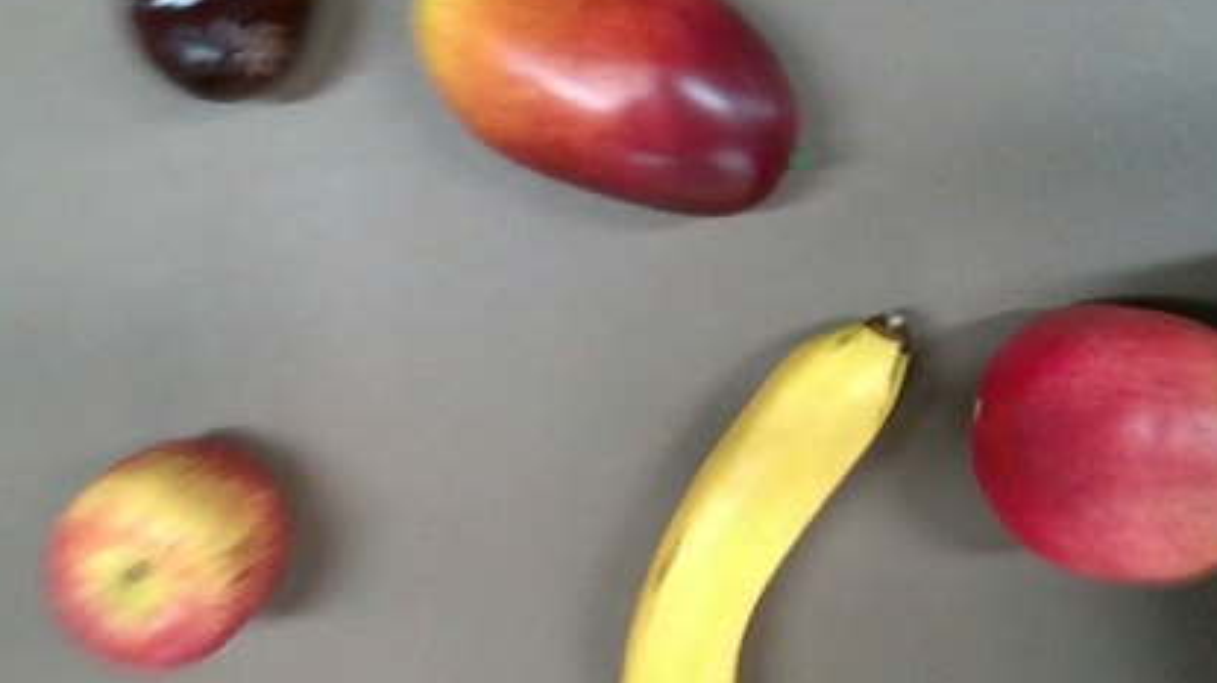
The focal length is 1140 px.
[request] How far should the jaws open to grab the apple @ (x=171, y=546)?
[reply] Looks like 3.3 inches.
